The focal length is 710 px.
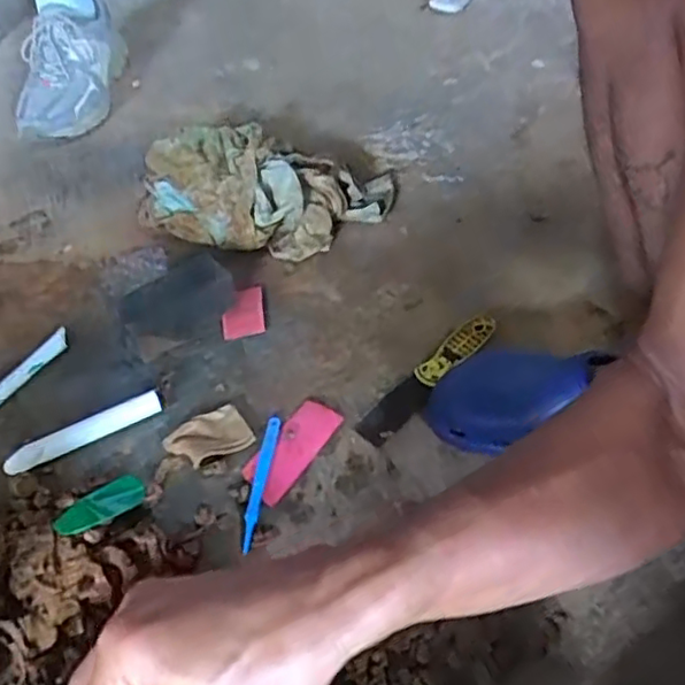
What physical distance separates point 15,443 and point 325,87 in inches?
27.27

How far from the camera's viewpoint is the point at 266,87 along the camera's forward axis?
41.99 inches

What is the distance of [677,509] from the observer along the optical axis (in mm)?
366

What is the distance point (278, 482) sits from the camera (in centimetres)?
63.6

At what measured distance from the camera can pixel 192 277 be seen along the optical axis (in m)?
0.732

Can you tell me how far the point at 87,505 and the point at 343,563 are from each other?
368mm

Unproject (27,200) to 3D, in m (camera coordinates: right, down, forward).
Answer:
(-0.399, -0.180, 0.895)

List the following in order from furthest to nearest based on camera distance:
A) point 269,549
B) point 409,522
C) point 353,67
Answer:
point 353,67
point 269,549
point 409,522

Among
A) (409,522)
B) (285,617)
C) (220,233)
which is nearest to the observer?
(285,617)

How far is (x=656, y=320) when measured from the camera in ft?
1.186

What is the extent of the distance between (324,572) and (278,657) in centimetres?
3.8

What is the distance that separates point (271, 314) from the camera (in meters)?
0.772

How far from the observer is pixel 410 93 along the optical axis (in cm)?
104.4

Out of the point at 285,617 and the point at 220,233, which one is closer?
the point at 285,617

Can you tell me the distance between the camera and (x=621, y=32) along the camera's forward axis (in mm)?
381

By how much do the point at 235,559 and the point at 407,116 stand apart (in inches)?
26.69

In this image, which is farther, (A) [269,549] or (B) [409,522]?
(A) [269,549]

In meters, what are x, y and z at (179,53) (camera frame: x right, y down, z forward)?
(-0.274, -0.486, 1.191)

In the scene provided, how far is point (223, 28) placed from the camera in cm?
125.3

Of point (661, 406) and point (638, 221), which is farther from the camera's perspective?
point (638, 221)

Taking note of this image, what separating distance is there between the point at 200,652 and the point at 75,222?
0.725 m

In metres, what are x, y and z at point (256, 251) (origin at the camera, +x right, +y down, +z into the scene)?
(-0.100, -0.107, 0.828)

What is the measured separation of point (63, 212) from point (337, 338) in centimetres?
41.1
